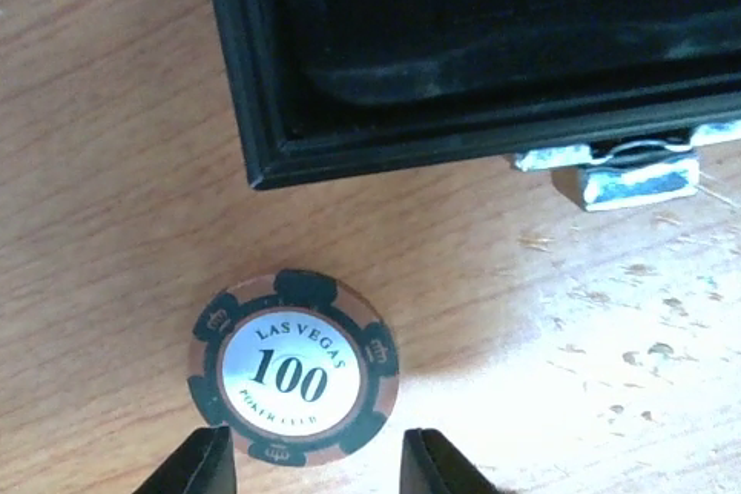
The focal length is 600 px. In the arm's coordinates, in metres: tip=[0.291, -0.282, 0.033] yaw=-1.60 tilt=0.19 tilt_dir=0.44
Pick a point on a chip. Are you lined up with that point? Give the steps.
Chip: at (295, 361)
Spot straight below the gripper: (327, 405)
Gap right in the image ≈ -0.006 m
Gap up in the image ≈ 0.009 m
Image right, in the arm's axes = (cos(yaw), sin(yaw)) = (cos(-1.60), sin(-1.60)) = (-0.029, -1.000)
Image up, in the arm's axes = (-sin(yaw), cos(yaw)) = (1.000, -0.029)
Move = gap right · image right + gap up · image up = -0.006 · (-0.029, -1.000) + 0.009 · (1.000, -0.029) = (0.009, 0.006) m
Goal = tip + move = (0.291, -0.282) + (0.009, 0.006) = (0.300, -0.276) m
Distance to move = √(0.009² + 0.006²) = 0.011 m
Lined up (within 0.02 m)? 0.011 < 0.02, so yes
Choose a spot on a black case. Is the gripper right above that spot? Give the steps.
Black case: at (563, 57)
Spot straight below the gripper: (327, 405)
Gap right in the image ≈ 0.026 m
Gap up in the image ≈ 0.061 m
Image right, in the arm's axes = (cos(yaw), sin(yaw)) = (cos(-1.60), sin(-1.60)) = (-0.029, -1.000)
Image up, in the arm's axes = (-sin(yaw), cos(yaw)) = (1.000, -0.029)
Move = gap right · image right + gap up · image up = 0.026 · (-0.029, -1.000) + 0.061 · (1.000, -0.029) = (0.060, -0.028) m
Goal = tip + move = (0.291, -0.282) + (0.060, -0.028) = (0.351, -0.310) m
Distance to move = √(0.060² + (-0.028)²) = 0.066 m
Lined up (within 0.02 m)? 0.066 ≥ 0.02, so no
